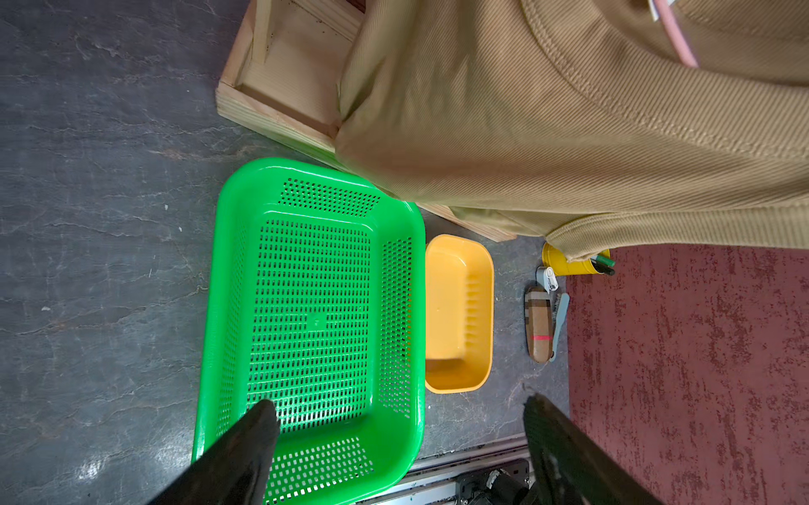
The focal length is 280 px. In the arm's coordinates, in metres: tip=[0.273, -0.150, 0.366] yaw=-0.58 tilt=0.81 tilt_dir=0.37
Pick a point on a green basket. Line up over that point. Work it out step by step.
Green basket: pixel (316, 323)
Spot straight below the gripper: (270, 326)
Offset right in the picture ≈ 0.063 m
Offset up in the picture ≈ 0.002 m
Picture right, in the arm's axes = (cos(yaw), sin(yaw)) = (cos(-0.58), sin(-0.58)) = (0.836, -0.548)
Picture up, in the arm's axes = (-sin(yaw), cos(yaw)) = (0.548, 0.836)
Move = offset right × picture right + offset up × picture up = 0.063 × (0.836, -0.548) + 0.002 × (0.548, 0.836) = (0.054, -0.033) m
New position = tip + move = (0.273, -0.150) + (0.054, -0.033) = (0.327, -0.183) m
Distance to move = √(0.054² + (-0.033)²) = 0.063 m
Lined up before the move (within 0.02 m)? 0.063 ≥ 0.02, so no
